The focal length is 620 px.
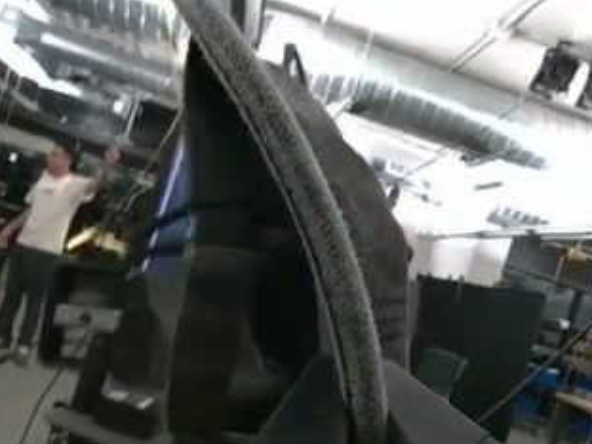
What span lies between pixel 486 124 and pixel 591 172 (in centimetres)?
84.9

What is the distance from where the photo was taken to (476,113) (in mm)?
4451

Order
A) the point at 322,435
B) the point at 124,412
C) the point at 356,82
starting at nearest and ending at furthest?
the point at 322,435 → the point at 124,412 → the point at 356,82

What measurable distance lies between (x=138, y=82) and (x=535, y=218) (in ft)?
11.66

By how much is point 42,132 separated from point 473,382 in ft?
13.96

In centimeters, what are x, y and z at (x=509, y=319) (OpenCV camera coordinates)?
(164.1, 75.3, 472.7)

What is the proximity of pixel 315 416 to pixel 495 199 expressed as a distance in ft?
17.71

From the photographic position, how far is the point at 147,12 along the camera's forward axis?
434.1 cm

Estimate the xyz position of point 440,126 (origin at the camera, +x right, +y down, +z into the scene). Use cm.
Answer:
(105.4, -68.6, 459.0)

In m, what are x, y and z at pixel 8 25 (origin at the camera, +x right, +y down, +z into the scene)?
(-2.321, -1.573, 5.045)

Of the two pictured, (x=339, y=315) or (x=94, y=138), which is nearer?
(x=339, y=315)

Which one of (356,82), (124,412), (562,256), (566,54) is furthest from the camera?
(562,256)

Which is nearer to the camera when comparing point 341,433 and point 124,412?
point 341,433

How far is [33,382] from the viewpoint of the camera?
13.762ft

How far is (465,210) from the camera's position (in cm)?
527.8

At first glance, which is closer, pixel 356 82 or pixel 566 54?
pixel 566 54

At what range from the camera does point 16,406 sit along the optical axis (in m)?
3.69

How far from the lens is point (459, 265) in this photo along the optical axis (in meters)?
5.36

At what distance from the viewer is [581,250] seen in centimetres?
509.0

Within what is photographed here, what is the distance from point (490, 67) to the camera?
421.1cm

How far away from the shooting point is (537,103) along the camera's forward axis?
444.3 cm

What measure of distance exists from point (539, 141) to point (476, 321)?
1.47 metres

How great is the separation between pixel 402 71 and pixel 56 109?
3123 millimetres
